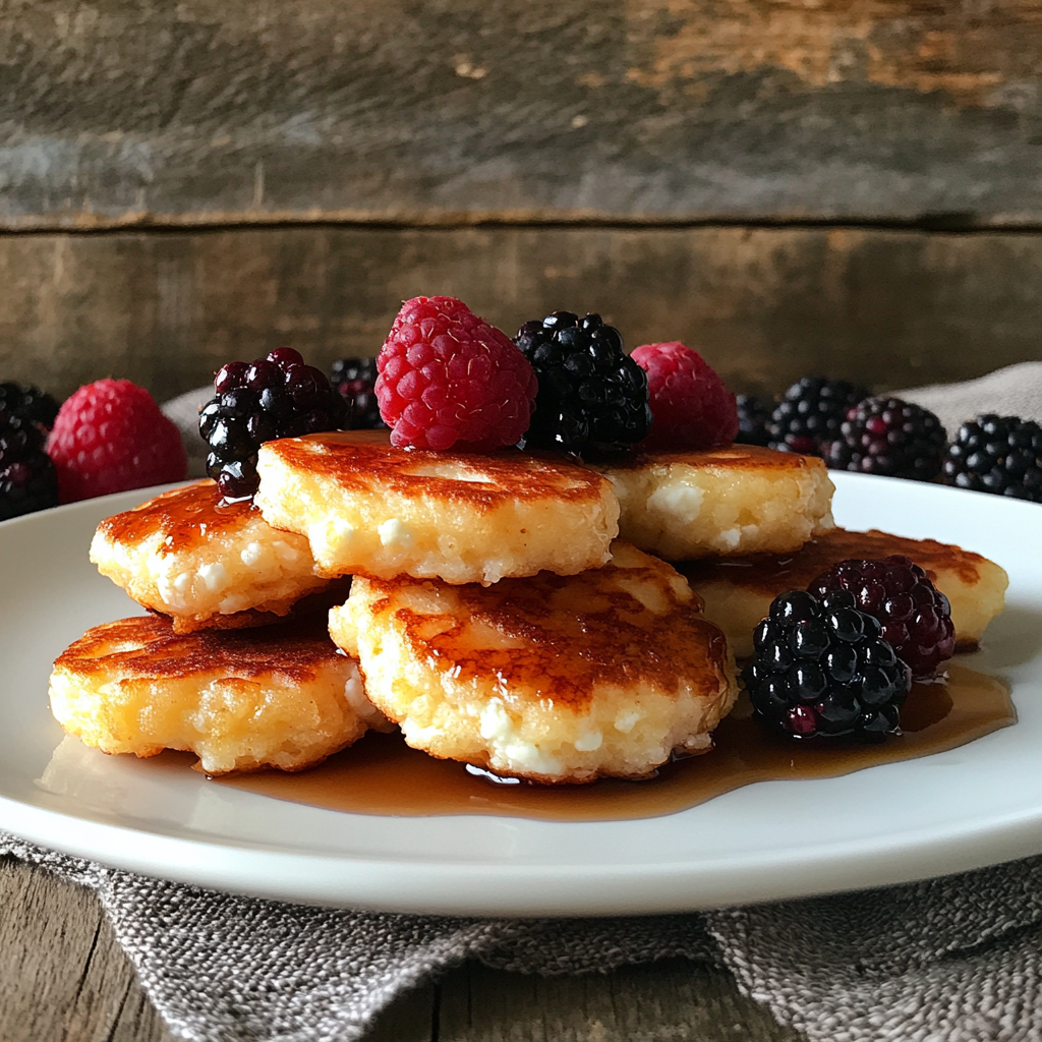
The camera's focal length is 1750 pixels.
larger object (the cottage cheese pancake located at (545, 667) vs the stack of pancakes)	The stack of pancakes.
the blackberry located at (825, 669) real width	2.2 cm.
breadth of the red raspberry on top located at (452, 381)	2.5 cm.
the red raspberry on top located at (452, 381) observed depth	28.4 cm.
